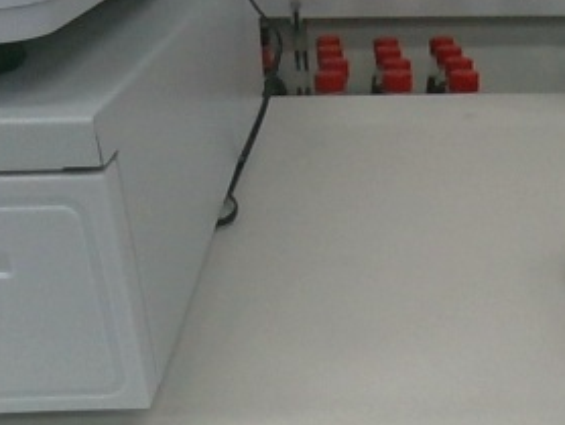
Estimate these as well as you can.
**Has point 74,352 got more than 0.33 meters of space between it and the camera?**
no

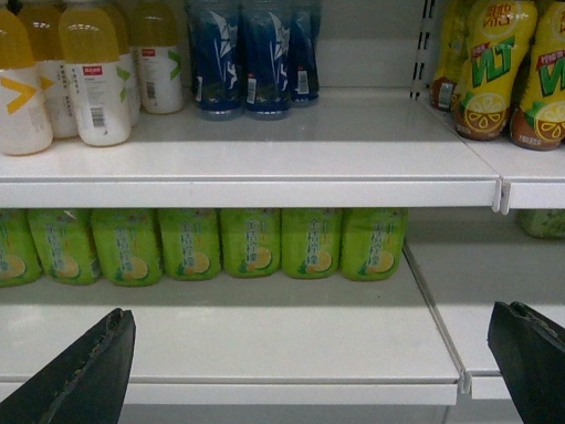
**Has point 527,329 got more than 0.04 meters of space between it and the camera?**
yes

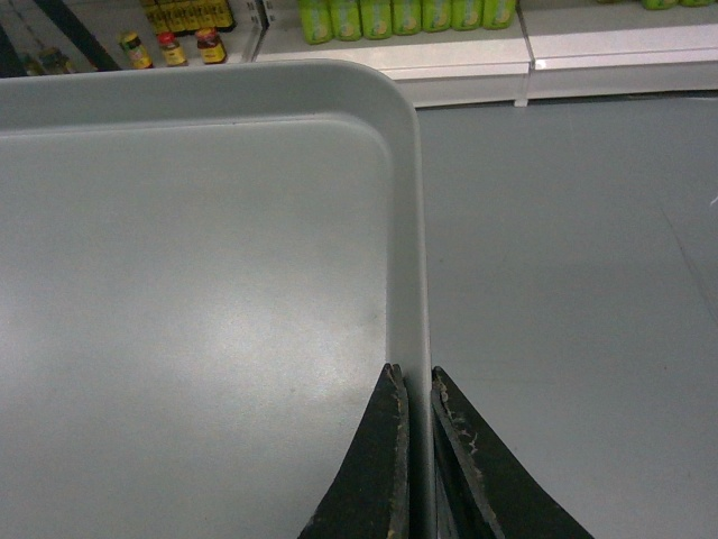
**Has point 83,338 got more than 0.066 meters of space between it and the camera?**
yes

